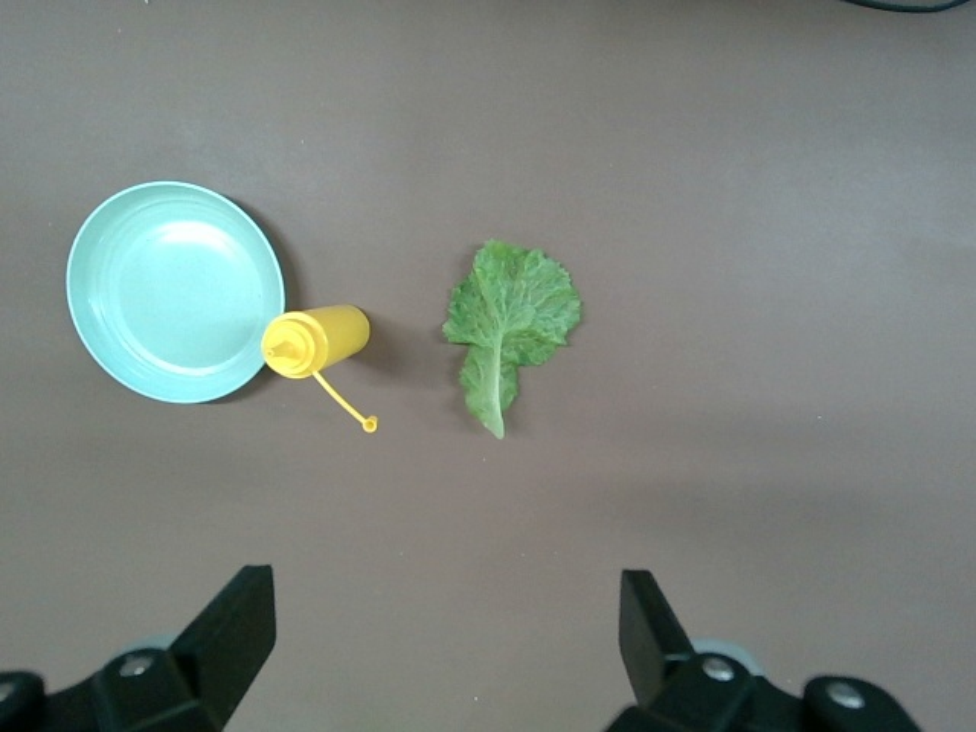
Input: Asked which side of the yellow squeeze bottle at (302, 342) the leaf is on, which answer would be the truth, left or right?
Output: right
Input: Supposing the image were spun a quarter turn twice, would the leaf lie to the left or right of the yellow squeeze bottle at (302, 342)?
Output: left
